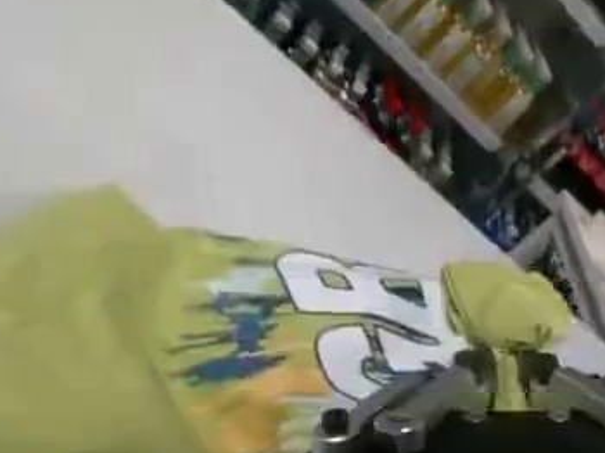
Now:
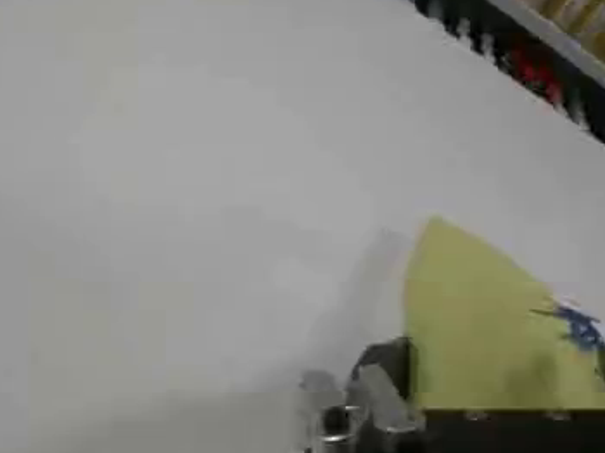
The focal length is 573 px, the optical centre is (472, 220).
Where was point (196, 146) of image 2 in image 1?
out of view
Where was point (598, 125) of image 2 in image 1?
[461, 168]
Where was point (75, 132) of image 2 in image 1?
out of view
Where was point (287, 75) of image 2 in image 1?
out of view
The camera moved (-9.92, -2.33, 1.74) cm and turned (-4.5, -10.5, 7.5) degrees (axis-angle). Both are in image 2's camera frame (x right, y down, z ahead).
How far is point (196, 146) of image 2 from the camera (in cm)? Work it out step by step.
Same point in image 1: out of view, so can't triangulate
Estimated depth ~ 22.5 cm
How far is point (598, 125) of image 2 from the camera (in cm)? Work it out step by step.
Same point in image 1: (461, 168)
Lens distortion: small
Without the rotation = (461, 168) rotated by (4.5, 10.5, -7.5) degrees = (557, 116)
Parallax in x = 557 - 598 = -41 px
Pixels from centre = 557 - 472 = 85 px
Depth = (focal length * move right - pixels from centre * move ahead) / parallax = (573 * (-9.92) - 85 * 1.74) / (-41) = (-5684.16 - 147.9) / (-41) = -5832.06 / (-41) = 142.2 cm
